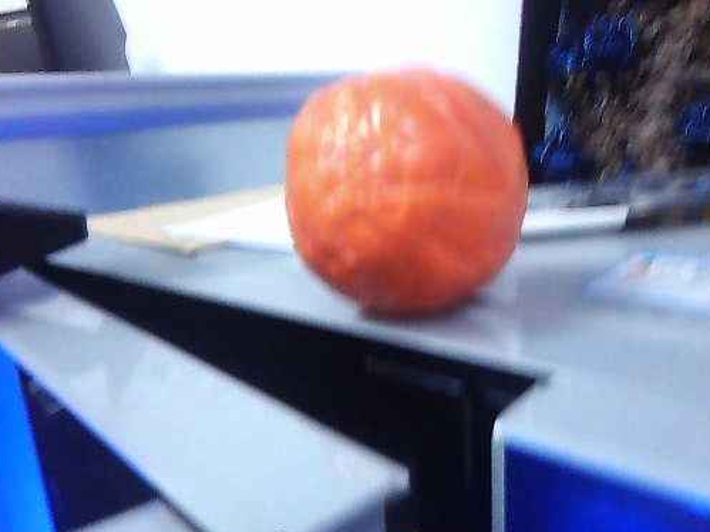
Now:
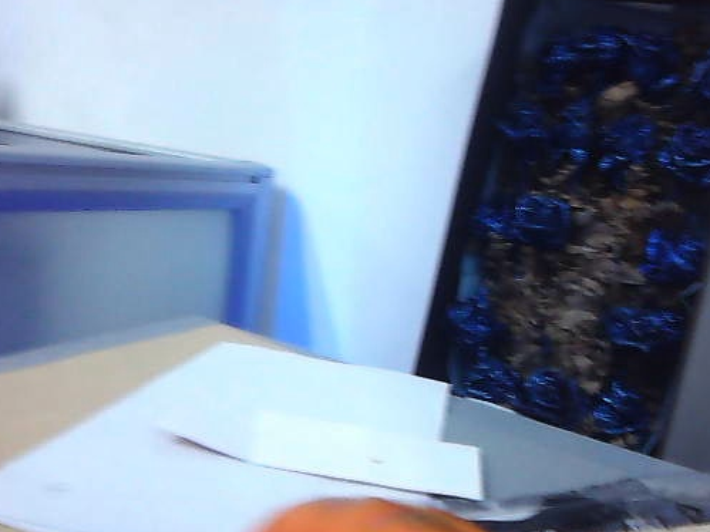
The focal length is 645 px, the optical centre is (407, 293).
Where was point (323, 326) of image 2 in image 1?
hidden
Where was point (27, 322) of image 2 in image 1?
hidden
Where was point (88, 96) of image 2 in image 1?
[217, 52]
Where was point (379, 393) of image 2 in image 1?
hidden
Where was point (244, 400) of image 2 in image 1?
hidden
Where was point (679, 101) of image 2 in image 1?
out of view
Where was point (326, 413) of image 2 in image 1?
hidden
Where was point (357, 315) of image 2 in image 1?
hidden
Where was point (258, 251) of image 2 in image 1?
hidden
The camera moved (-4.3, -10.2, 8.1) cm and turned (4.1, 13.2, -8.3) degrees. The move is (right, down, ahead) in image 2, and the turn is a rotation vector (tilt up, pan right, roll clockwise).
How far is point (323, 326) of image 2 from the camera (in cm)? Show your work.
Match in image 1: hidden, so can't triangulate
Depth ≈ 80.2 cm
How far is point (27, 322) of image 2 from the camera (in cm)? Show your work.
Match in image 1: hidden, so can't triangulate
Depth ≈ 54.2 cm
